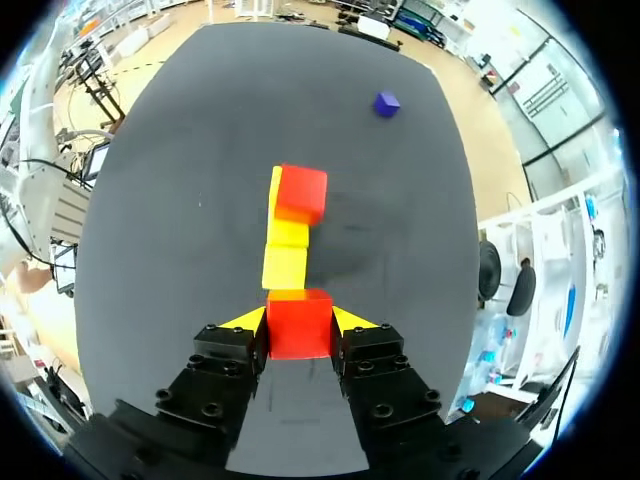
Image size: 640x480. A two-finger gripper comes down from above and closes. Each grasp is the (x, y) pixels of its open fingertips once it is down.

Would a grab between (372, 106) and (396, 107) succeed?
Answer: Yes

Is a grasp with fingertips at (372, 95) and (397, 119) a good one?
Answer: Yes

